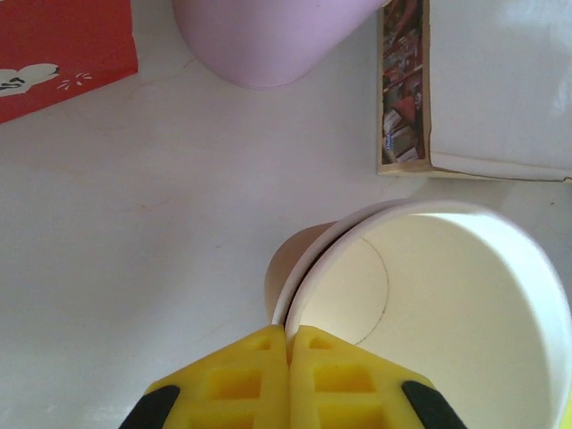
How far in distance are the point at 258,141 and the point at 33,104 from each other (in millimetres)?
124

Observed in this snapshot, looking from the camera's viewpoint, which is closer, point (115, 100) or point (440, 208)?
point (440, 208)

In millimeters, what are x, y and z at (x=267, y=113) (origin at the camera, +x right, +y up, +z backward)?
(-12, 67, -235)

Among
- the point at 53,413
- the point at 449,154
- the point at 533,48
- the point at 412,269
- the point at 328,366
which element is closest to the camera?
the point at 328,366

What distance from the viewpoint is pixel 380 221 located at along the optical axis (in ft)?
0.30

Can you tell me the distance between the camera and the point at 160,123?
0.21m

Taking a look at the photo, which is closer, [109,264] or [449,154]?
[109,264]

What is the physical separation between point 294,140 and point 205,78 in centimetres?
6.9

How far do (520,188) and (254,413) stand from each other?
13.09 inches

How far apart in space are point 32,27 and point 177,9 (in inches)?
4.24

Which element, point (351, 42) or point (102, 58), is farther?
point (351, 42)

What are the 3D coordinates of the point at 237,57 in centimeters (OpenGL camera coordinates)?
(-2.7, 8.6, -19.5)

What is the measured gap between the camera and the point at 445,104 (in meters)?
0.24

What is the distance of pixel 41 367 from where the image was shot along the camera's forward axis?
0.20 metres

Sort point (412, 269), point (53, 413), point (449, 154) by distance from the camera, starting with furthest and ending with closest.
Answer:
point (449, 154)
point (53, 413)
point (412, 269)

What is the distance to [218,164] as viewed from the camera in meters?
0.23

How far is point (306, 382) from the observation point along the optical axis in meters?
0.07

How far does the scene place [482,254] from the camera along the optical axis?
11.8 centimetres

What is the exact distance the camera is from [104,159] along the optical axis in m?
0.20

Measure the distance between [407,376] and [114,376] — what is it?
202 mm

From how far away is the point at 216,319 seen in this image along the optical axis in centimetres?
22.9

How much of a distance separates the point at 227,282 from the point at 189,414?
0.17 meters

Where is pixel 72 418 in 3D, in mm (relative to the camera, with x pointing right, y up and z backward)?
(-123, -118, -204)
